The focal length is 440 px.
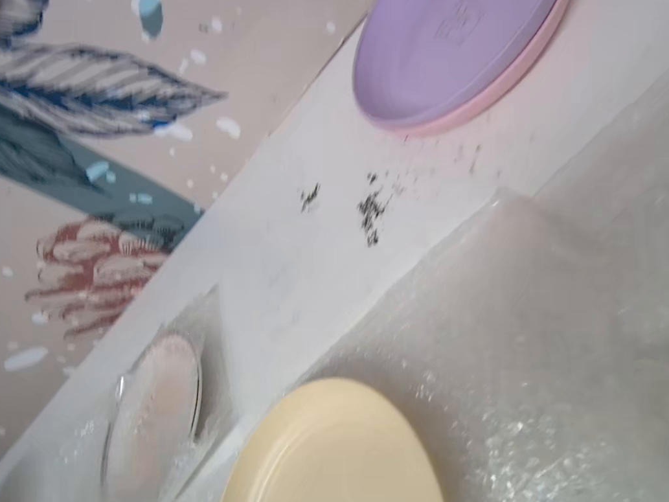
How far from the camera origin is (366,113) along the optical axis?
36.3cm

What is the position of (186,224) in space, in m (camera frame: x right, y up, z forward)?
(-0.194, 0.029, 0.657)

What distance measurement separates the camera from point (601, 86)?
0.822 feet

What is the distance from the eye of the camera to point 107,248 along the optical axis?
66.2 cm

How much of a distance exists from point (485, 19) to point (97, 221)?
525 millimetres

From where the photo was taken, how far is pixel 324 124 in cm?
47.0

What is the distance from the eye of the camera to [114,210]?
62.9 centimetres

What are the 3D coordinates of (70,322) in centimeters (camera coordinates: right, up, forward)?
(-37.8, -10.5, 72.9)

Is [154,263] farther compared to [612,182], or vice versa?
[154,263]

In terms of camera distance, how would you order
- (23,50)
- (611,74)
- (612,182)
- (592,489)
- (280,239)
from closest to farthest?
(592,489) < (612,182) < (611,74) < (280,239) < (23,50)

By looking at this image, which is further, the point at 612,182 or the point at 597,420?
the point at 612,182

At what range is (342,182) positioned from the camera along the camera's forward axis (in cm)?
41.1

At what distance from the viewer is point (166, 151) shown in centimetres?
59.4

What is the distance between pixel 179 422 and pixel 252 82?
1.174ft

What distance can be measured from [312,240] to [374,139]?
101 mm

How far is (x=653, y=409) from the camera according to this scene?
0.551 feet

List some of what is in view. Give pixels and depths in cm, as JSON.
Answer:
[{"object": "plain lilac plate", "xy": [451, 17], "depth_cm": 35.6}, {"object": "plain pink plate", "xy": [519, 68], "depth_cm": 28.0}]

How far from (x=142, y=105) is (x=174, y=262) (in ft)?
0.570
